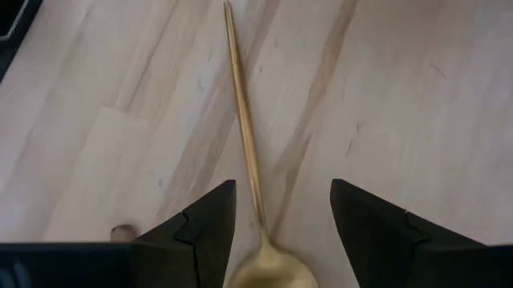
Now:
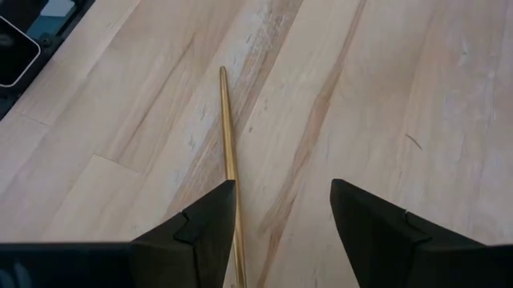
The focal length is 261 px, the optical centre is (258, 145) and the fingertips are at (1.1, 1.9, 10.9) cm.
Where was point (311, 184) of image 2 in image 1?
[326, 123]
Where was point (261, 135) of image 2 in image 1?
[273, 74]
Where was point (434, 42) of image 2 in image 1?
out of view
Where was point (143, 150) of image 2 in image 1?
[151, 97]
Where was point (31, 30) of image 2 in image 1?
out of view
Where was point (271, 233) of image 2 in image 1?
[287, 173]
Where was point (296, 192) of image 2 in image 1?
[311, 131]
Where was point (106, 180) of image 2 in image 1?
[118, 130]
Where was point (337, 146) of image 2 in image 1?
[354, 81]
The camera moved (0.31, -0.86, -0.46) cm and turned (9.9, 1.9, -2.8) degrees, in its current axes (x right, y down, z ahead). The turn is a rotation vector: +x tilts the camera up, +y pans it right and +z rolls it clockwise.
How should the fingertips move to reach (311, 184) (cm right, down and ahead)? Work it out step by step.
Same point in image 1: (326, 123)
Lens distortion: small
Corrected for the turn = (326, 123) rotated by (-9.9, -1.9, 2.8) degrees = (317, 171)
Parallax in y = 171 − 184 = -13 px
Pixels from centre = 171 − 145 = 26 px
Depth = (focal length × move down − pixels from centre × move ahead) / parallax = (261 × (-0.86) − 26 × (-0.46)) / (-13) = (-224.46 − (-11.96)) / (-13) = -212.5 / (-13) = 16.3 cm
Right of the camera = (x − centre x) × depth / focal length = (311 − 258) × 16.3 / 261 = 3.3 cm
Down from the camera = (y − centre y) × depth / focal length = (184 − 145) × 16.3 / 261 = 2.4 cm
Offset = (right, down, depth) − fingertips = (3.3, 2.4, 16.3) − (1.1, 1.9, 10.9) = (2.2, 0.5, 5.4) cm
Would the fingertips close on that exact spot? no
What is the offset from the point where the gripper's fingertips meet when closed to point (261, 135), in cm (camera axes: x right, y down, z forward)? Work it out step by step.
Same point in image 1: (273, 74)
Lens distortion: small
Corrected for the turn = (273, 74) rotated by (-9.9, -1.9, 2.8) degrees = (266, 121)
Parallax in y = 121 − 135 = -14 px
Pixels from centre = 121 − 145 = -24 px
Depth = (focal length × move down − pixels from centre × move ahead) / parallax = (261 × (-0.86) − (-24) × (-0.46)) / (-14) = (-224.46 − 11.04) / (-14) = -235.5 / (-14) = 16.8 cm
Right of the camera = (x − centre x) × depth / focal length = (261 − 258) × 16.8 / 261 = 0.2 cm
Down from the camera = (y − centre y) × depth / focal length = (135 − 145) × 16.8 / 261 = -0.6 cm
Offset = (right, down, depth) − fingertips = (0.2, -0.6, 16.8) − (1.1, 1.9, 10.9) = (-0.9, -2.5, 5.9) cm
Would the fingertips close on that exact spot? no
